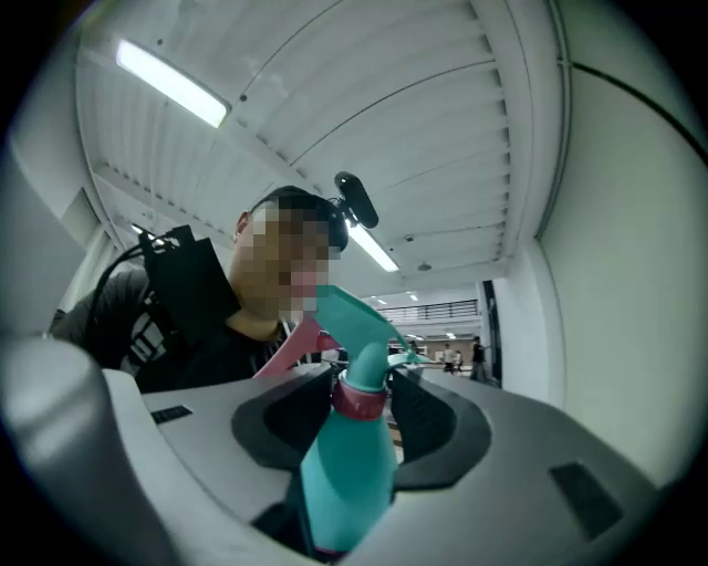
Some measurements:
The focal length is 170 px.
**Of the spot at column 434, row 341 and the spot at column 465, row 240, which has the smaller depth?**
the spot at column 465, row 240

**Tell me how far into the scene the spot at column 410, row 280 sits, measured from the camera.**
11.3 ft

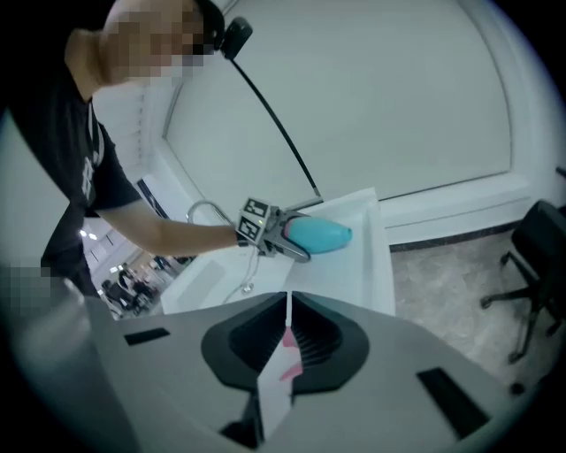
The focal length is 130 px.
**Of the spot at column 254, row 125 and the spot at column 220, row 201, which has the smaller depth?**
the spot at column 254, row 125

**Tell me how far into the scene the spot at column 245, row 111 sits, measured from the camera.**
3.0 ft

